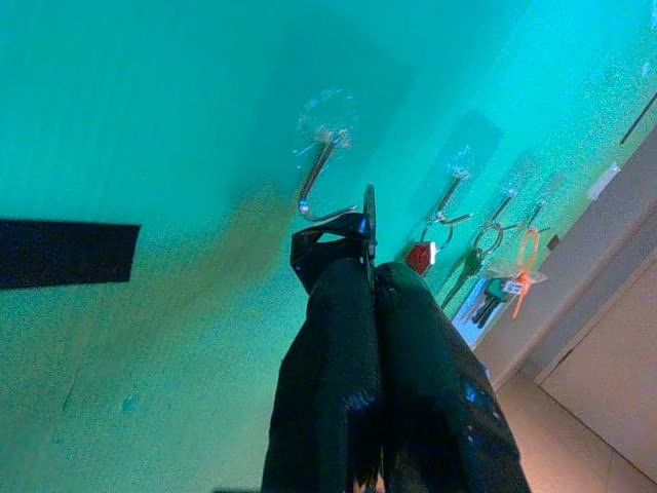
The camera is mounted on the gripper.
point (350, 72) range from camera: 106 millimetres
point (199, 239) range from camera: 109 millimetres
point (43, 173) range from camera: 76 millimetres
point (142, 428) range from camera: 145 millimetres
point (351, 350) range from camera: 65 millimetres
